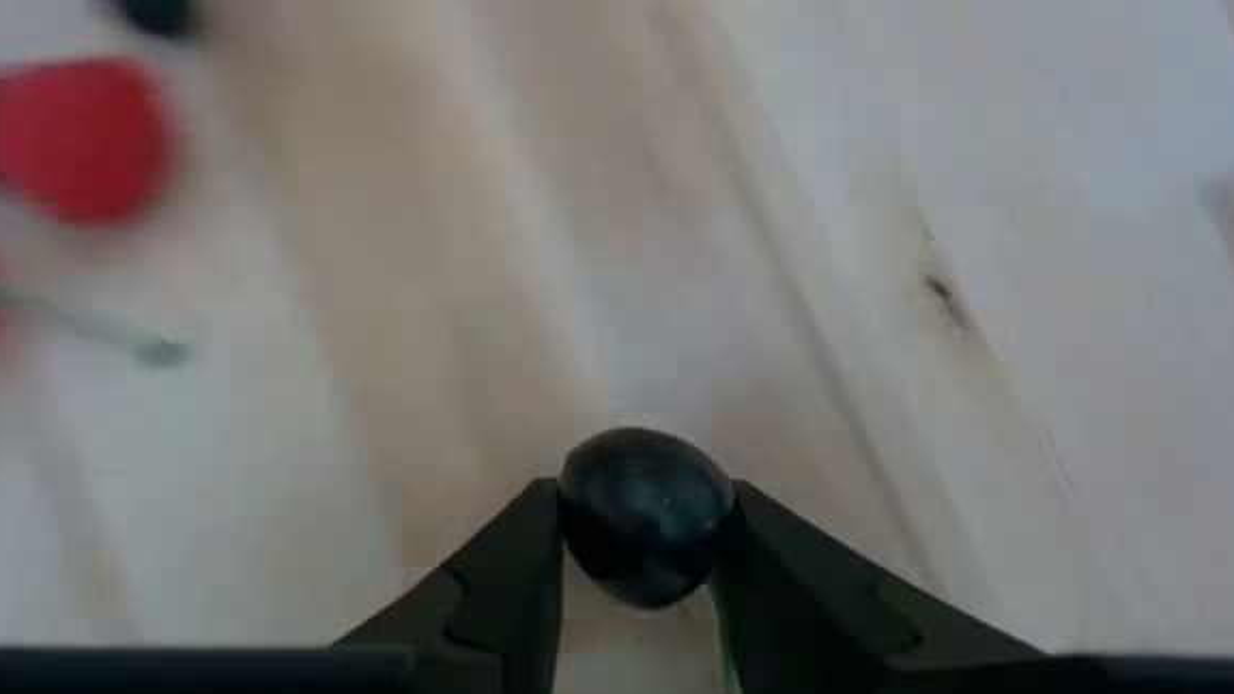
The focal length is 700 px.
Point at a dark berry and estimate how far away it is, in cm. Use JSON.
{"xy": [643, 512], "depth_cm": 8.9}
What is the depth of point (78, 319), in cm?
11.4
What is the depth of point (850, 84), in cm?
12.4
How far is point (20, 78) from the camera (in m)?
0.101
